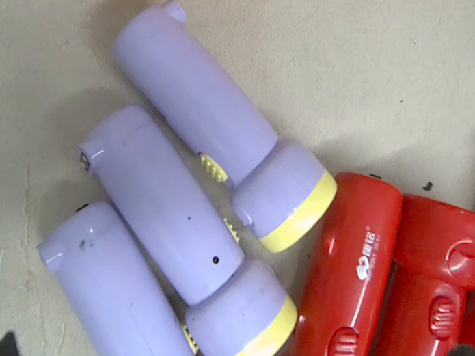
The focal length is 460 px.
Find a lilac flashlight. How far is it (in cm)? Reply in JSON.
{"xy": [280, 182], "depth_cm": 20.3}
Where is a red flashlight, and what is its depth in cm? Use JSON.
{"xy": [444, 236], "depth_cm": 20.9}
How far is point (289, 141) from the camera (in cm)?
21.4
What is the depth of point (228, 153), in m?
0.21
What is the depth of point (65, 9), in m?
0.24
